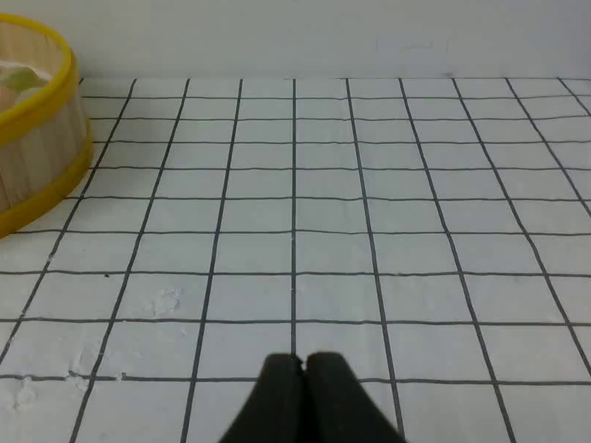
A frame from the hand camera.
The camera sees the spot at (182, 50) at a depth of 57.5 cm.
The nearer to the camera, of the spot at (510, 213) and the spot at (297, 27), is the spot at (510, 213).
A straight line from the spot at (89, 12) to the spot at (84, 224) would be 23.2 cm long.
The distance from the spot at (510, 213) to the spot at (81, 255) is 26.0 cm.
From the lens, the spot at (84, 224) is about 40.5 cm away.
